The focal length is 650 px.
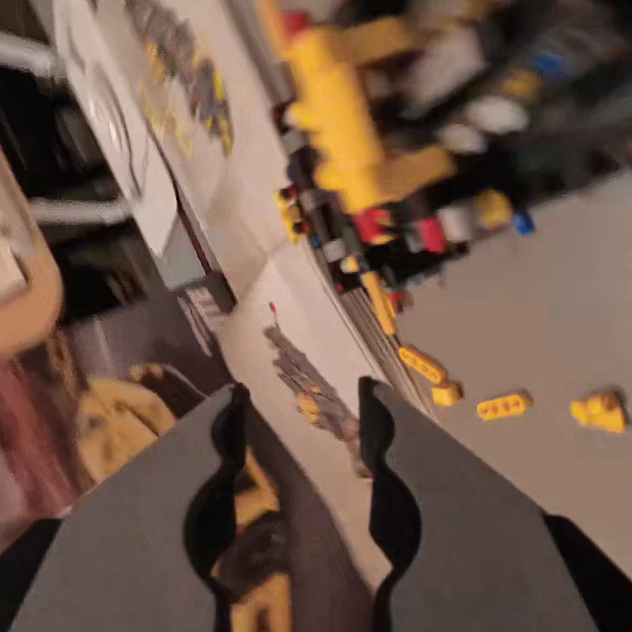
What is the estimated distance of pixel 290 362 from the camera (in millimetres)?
433

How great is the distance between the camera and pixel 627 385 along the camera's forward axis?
0.709 feet

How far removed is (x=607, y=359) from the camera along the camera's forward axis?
0.723 ft

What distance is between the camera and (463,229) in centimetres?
17.4

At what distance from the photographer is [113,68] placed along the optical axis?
1.877 feet
